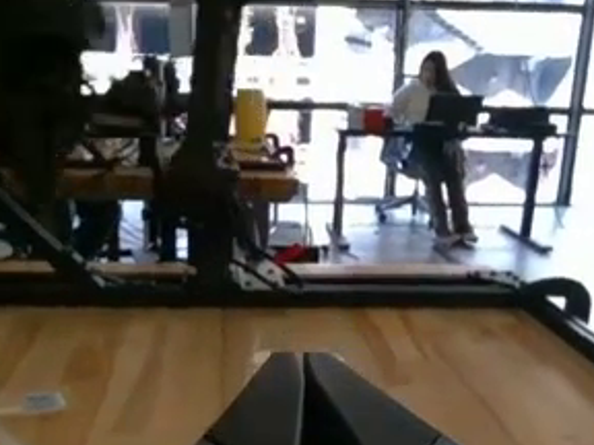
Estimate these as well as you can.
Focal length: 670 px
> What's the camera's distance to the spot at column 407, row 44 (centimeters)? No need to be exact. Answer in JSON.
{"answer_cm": 434}
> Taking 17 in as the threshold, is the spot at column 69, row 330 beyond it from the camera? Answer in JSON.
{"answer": true}
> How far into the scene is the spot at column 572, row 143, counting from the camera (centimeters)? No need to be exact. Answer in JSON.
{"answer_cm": 441}
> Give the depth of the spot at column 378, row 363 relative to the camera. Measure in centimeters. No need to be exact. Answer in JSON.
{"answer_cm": 62}
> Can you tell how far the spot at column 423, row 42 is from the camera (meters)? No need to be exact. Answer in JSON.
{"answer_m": 4.35}
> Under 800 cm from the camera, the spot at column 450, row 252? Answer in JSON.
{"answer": true}
